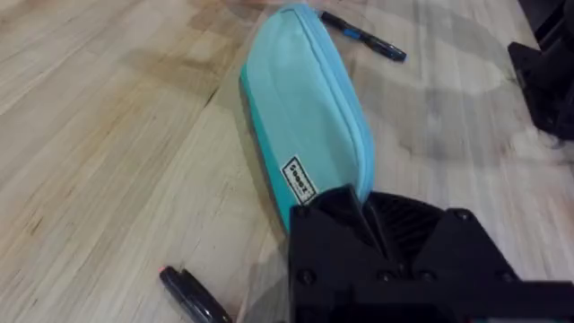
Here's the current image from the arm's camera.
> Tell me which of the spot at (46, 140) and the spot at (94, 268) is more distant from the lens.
spot at (46, 140)
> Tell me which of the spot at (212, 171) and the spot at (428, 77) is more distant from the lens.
spot at (428, 77)
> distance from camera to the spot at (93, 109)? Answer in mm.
285
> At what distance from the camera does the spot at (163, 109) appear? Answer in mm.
301
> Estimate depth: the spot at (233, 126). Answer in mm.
308
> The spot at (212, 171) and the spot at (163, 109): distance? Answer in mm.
80
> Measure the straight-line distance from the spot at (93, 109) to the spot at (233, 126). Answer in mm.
121
